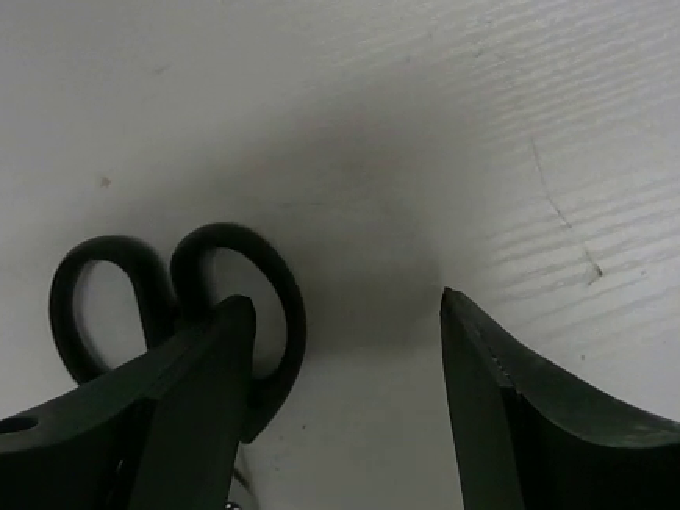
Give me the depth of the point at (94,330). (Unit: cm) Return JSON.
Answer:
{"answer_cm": 17}
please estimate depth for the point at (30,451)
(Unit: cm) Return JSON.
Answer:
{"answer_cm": 6}
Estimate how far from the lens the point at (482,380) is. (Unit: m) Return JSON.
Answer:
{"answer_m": 0.09}
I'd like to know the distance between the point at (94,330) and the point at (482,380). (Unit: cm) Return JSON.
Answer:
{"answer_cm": 12}
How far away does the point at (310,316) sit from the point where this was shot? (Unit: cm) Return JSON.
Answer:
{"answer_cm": 16}
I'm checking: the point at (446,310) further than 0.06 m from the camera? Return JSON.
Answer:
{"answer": true}
